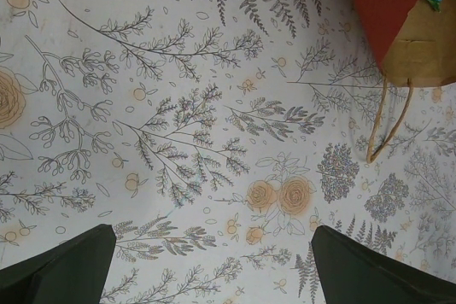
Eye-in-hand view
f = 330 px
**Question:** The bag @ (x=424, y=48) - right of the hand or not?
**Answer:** Yep

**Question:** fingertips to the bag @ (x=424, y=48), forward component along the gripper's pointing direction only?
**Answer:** 271mm

